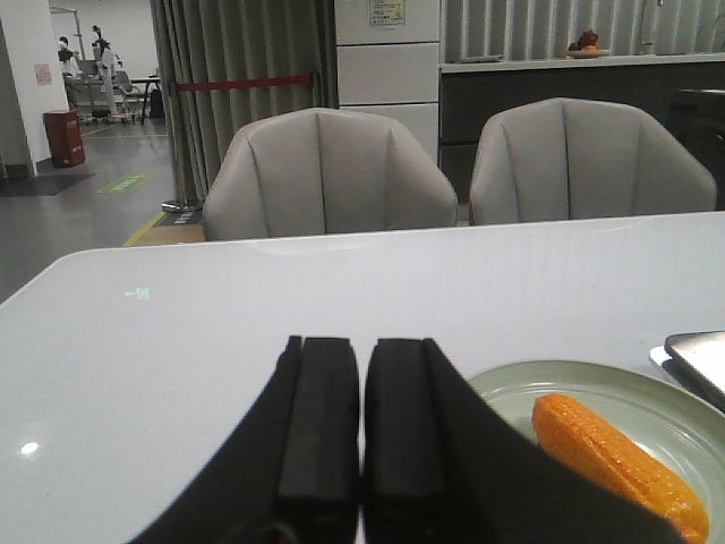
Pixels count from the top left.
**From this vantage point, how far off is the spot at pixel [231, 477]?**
Somewhere near 7.3 cm.

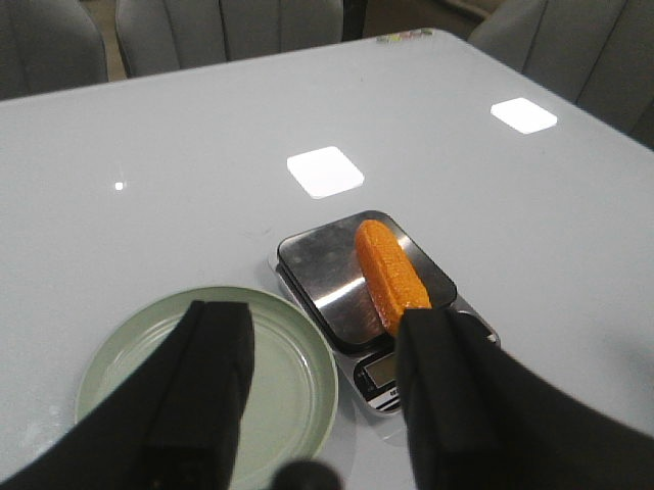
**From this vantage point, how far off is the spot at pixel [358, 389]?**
Somewhere near 39.9 cm.

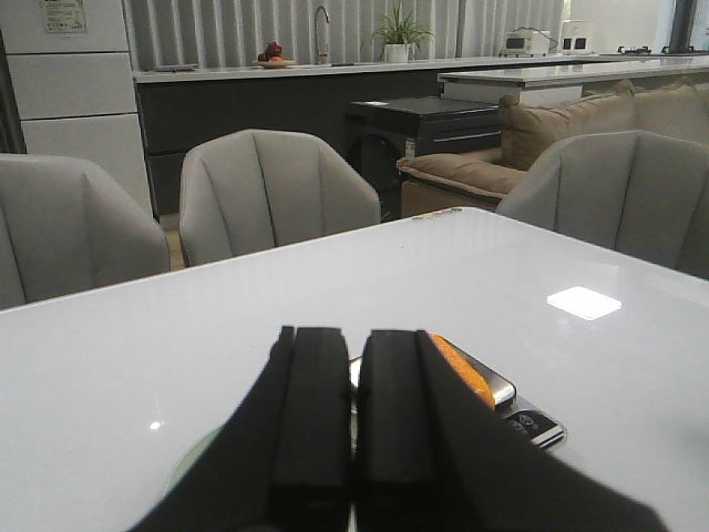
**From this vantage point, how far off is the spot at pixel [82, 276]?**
Somewhere near 107.4 cm.

